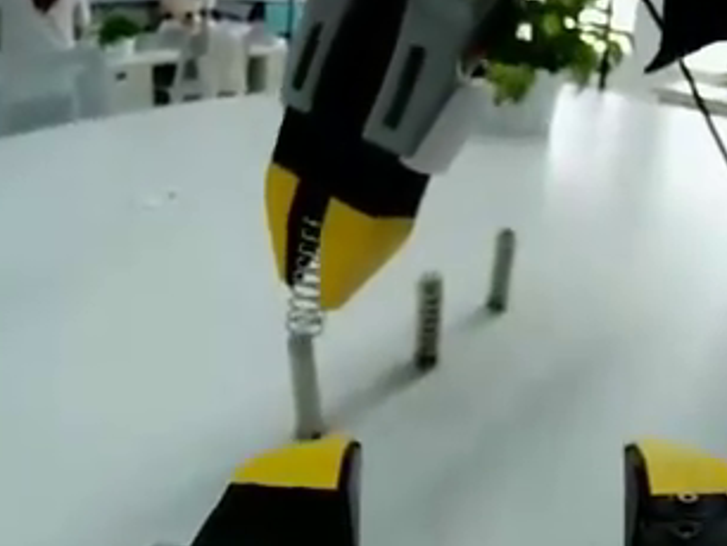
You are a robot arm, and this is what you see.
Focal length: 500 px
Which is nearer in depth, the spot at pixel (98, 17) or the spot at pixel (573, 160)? Of the spot at pixel (98, 17) and the spot at pixel (573, 160), the one in front from the camera's view is the spot at pixel (573, 160).
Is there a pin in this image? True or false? True.
